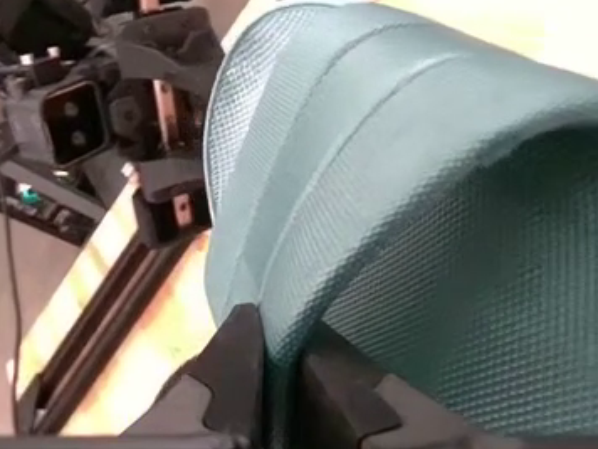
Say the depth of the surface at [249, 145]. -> 13.1cm
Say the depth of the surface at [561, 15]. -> 39.6cm
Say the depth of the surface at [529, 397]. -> 13.3cm
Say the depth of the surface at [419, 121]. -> 9.0cm
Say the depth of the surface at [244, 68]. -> 14.4cm
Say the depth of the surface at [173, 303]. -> 54.8cm
